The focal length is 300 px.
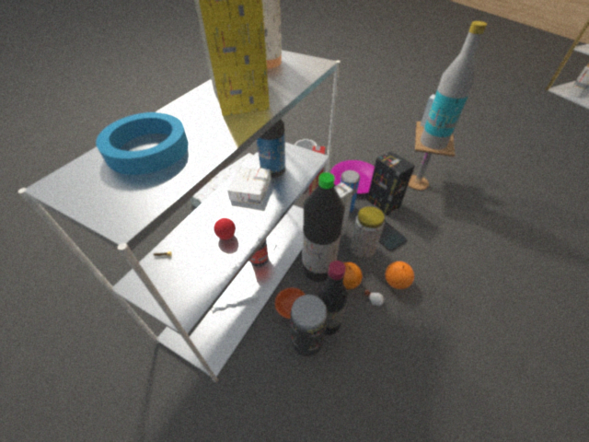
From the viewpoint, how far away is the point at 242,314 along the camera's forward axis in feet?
2.347

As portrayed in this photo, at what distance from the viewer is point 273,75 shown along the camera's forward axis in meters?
0.551

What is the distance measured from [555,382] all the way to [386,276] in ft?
1.265

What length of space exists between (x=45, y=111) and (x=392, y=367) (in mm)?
1737

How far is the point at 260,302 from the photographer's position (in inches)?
28.96

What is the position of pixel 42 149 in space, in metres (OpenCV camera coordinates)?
(-0.985, -0.279, 1.190)

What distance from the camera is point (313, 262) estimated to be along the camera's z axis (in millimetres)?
732

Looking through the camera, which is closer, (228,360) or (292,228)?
(228,360)

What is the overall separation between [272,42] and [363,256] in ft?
1.802

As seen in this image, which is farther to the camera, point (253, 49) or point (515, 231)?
point (515, 231)

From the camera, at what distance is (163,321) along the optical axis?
1.552 feet

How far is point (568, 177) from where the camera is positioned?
1060 millimetres

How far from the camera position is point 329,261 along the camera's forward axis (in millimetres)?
729

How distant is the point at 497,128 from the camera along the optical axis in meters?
1.273

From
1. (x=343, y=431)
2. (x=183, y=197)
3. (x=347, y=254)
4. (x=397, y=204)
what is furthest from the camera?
(x=397, y=204)

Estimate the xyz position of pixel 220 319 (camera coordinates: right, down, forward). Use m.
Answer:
(-0.172, 0.228, 0.708)

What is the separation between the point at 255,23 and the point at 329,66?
0.234m
